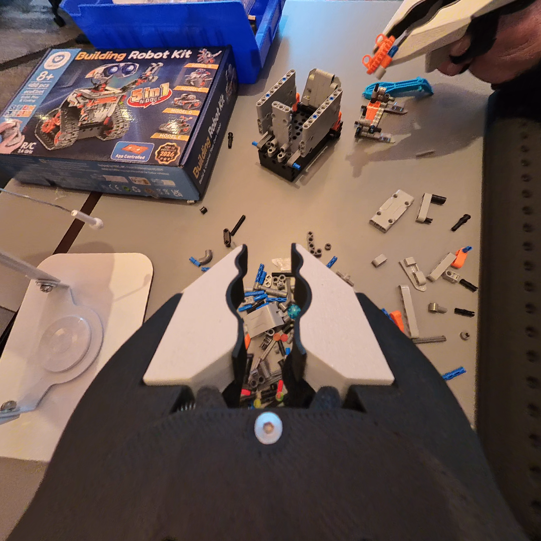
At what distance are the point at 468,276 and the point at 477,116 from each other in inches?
9.37

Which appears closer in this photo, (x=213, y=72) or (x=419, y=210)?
(x=419, y=210)

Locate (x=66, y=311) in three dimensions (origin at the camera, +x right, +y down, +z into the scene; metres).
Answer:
(-0.246, 0.049, 0.274)

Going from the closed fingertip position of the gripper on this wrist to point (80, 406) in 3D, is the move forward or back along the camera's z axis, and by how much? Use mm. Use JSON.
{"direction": "back", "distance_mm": 95}

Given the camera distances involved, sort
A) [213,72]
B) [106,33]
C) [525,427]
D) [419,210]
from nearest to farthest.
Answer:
[525,427], [419,210], [213,72], [106,33]

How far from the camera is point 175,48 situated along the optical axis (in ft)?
1.103

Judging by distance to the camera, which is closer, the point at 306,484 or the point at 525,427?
the point at 306,484

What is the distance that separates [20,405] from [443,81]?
679 mm

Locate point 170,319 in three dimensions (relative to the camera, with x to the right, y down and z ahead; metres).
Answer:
(-0.036, 0.018, 0.081)

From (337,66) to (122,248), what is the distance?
438 millimetres

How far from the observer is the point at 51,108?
0.321m

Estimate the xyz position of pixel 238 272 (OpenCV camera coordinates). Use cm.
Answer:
(-1.5, 0.1, 10.5)

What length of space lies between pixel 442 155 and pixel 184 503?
0.401 metres

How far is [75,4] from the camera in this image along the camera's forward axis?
33.8cm

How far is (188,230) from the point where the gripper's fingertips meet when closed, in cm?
19.0

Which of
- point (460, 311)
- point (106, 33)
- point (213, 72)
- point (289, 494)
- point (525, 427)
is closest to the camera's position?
point (289, 494)

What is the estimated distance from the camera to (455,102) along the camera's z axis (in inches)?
12.67

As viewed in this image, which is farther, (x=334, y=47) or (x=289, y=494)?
(x=334, y=47)

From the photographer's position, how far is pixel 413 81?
325mm

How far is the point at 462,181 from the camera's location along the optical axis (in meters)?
0.281

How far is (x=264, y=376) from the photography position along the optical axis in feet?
0.755

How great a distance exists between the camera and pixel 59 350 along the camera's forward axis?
25.5cm

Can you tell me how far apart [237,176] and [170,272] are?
0.161 m

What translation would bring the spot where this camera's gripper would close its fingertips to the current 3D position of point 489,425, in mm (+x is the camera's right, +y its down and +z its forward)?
(185, 146, 40)

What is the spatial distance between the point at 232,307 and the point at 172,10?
0.436 m

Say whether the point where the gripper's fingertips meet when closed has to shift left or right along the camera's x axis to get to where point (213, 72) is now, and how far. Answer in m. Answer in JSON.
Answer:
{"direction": "left", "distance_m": 0.078}

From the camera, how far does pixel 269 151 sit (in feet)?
0.956
